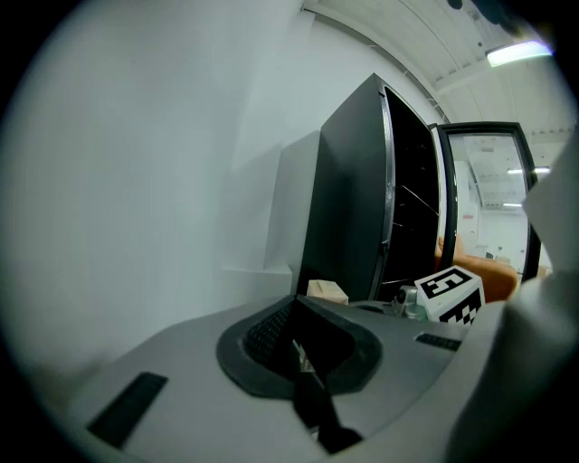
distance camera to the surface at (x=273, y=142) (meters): 0.44
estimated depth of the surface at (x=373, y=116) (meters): 0.26
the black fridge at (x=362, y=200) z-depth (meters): 0.30
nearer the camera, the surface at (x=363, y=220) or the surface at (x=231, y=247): surface at (x=363, y=220)
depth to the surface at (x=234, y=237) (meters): 0.42
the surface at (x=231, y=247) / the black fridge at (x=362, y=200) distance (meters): 0.41
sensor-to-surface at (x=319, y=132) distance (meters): 0.57
